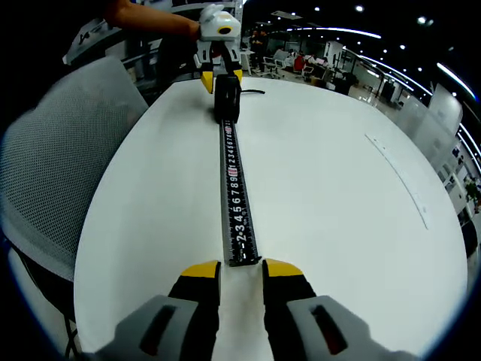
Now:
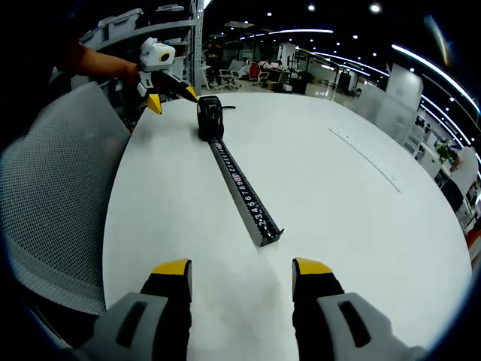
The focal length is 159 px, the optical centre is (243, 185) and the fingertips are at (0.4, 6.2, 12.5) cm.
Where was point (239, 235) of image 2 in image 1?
[216, 238]
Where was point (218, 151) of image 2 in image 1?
[224, 136]
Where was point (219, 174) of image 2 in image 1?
[216, 163]
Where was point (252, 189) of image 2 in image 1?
[246, 189]
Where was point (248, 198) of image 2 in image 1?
[236, 200]
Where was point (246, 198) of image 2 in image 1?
[234, 201]
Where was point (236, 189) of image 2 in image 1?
[225, 186]
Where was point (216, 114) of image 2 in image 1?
[231, 94]
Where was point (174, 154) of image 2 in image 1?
[180, 133]
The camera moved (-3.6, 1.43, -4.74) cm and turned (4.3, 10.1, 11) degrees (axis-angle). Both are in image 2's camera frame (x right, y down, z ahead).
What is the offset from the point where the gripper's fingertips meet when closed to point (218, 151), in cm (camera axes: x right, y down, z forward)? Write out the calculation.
In image 1: (224, 136)
Lens distortion: small
Without the rotation = (224, 136) rotated by (-4.3, -10.1, -11) degrees = (187, 154)
Shift in x = 187 - 218 = -31 px
Pixels from centre = 187 - 243 = -56 px
Depth = (focal length * move right - pixels from centre * move ahead) / shift = (159 * (-3.6) - (-56) * (-4.74)) / (-31) = (-572.4 - 265.44) / (-31) = -837.84 / (-31) = 27.0 cm
Right of the camera: about -4.3 cm
Down from the camera: about -6.0 cm
Offset = (right, down, depth) - fingertips = (-4.3, -6.0, 27.0) - (0.4, 6.2, 12.5) = (-4.7, -12.2, 14.5) cm
Between the fingers? no
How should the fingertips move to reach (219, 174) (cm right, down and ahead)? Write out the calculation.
In image 1: (216, 163)
Lens distortion: small
Without the rotation = (216, 163) rotated by (-4.3, -10.1, -11) degrees = (184, 183)
Shift in x = 184 - 219 = -35 px
Pixels from centre = 184 - 243 = -59 px
Depth = (focal length * move right - pixels from centre * move ahead) / shift = (159 * (-3.6) - (-59) * (-4.74)) / (-35) = (-572.4 - 279.66) / (-35) = -852.06 / (-35) = 24.3 cm
Right of the camera = (x - centre x) * depth / focal length = (219 - 243) * 24.3 / 159 = -3.7 cm
Down from the camera = (y - centre y) * depth / focal length = (174 - 185) * 24.3 / 159 = -1.7 cm
Offset = (right, down, depth) - fingertips = (-3.7, -1.7, 24.3) - (0.4, 6.2, 12.5) = (-4.1, -7.9, 11.8) cm
Between the fingers? no
